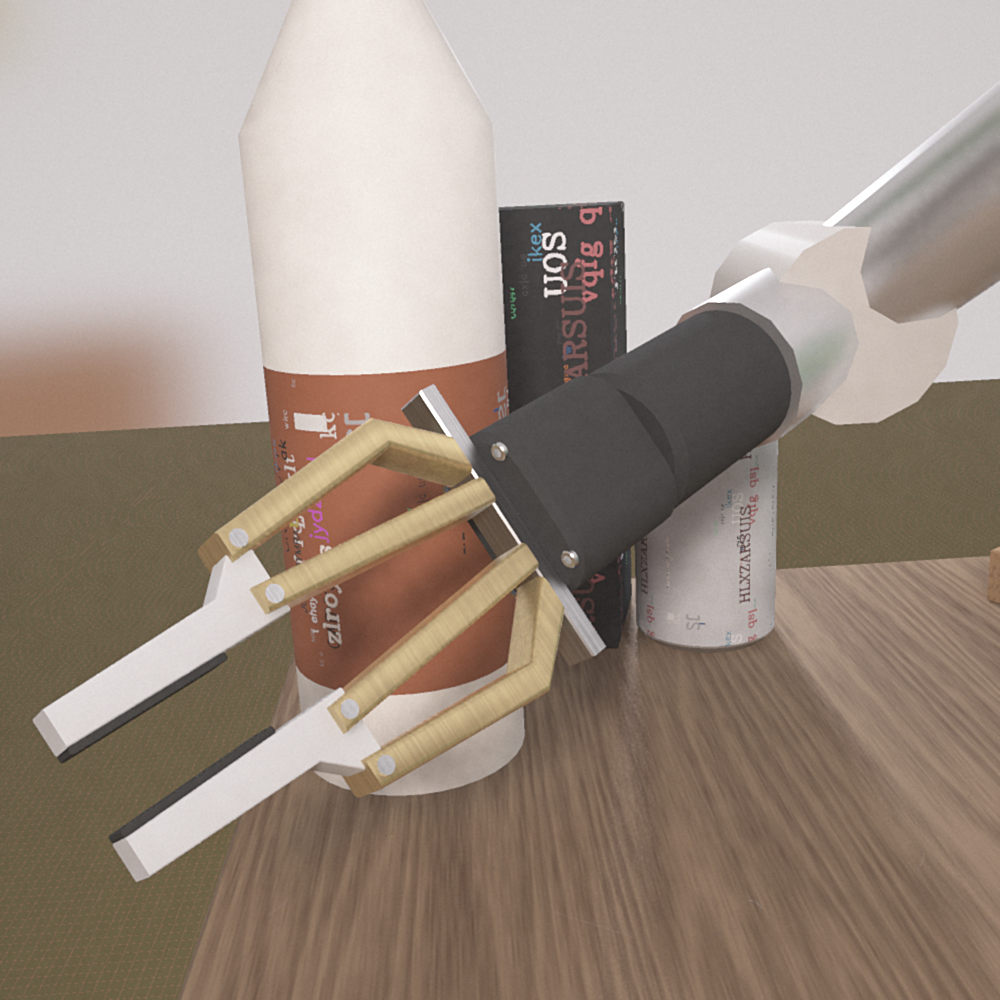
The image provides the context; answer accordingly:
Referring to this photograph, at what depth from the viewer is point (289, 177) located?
0.352 meters

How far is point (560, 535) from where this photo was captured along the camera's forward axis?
0.968ft

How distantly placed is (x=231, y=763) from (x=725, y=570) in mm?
307

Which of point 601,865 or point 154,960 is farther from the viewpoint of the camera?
point 154,960

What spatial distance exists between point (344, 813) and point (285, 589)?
0.170 m

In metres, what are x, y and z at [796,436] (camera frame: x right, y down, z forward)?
(1.100, -0.236, 4.126)

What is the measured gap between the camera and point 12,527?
3.477 m

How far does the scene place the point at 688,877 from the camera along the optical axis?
0.350 metres

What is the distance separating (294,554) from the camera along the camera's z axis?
0.399 m

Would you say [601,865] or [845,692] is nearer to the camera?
[601,865]

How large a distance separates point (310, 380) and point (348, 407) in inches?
0.63

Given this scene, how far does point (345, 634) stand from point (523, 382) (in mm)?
158

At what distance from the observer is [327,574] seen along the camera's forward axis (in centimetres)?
26.0

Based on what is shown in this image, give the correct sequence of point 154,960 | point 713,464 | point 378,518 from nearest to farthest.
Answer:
point 713,464 < point 378,518 < point 154,960

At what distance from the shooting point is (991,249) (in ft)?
1.197

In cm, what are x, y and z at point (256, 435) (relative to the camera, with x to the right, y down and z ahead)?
(-101.6, -26.9, 464.0)

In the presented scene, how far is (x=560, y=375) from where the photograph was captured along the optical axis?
491mm

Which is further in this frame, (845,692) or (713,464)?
(845,692)

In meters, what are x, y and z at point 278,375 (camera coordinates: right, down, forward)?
(-0.076, -0.043, 0.380)

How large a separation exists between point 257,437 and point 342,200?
171.64 inches

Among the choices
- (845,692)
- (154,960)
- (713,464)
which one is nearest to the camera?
(713,464)

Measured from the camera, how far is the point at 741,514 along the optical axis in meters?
0.492

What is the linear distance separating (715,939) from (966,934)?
71 millimetres
